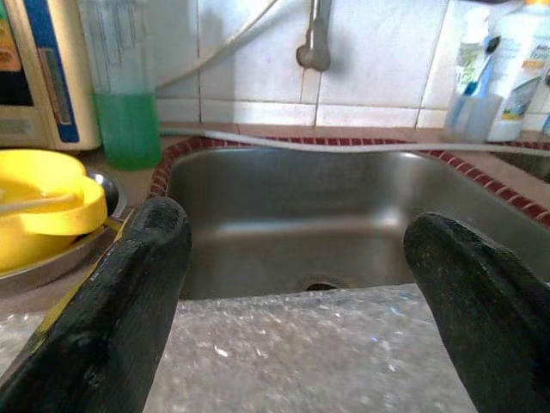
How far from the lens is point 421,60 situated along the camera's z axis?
1.901ft

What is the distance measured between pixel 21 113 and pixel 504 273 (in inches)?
16.27

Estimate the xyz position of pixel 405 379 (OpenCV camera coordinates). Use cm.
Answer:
(5.9, 8.3, 16.5)

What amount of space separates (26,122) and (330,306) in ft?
1.13

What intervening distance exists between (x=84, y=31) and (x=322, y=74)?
0.34m

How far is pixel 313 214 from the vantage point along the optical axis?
1.886 feet

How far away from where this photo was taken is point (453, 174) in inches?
19.54

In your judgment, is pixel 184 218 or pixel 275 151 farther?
pixel 275 151

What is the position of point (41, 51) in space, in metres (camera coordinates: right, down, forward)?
(-0.218, -0.141, 0.318)

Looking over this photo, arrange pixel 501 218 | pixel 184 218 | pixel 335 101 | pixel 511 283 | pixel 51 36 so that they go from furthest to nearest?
pixel 335 101
pixel 501 218
pixel 51 36
pixel 184 218
pixel 511 283

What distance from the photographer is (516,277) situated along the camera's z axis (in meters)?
0.07

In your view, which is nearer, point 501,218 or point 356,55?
point 501,218

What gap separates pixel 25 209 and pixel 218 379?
0.16 meters

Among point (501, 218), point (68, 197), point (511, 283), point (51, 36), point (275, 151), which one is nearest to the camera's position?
point (511, 283)

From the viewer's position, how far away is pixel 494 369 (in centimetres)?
6.8

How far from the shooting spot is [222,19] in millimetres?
491

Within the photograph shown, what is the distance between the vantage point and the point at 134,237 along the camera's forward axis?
0.08 m

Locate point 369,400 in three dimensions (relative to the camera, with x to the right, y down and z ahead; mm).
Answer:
(40, 87, 156)

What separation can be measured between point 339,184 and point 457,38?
1.022 feet

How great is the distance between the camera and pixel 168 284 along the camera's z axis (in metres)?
0.08

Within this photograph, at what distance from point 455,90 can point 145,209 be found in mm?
574

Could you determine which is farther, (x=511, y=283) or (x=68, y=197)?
(x=68, y=197)

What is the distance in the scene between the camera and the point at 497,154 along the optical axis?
54.4 centimetres
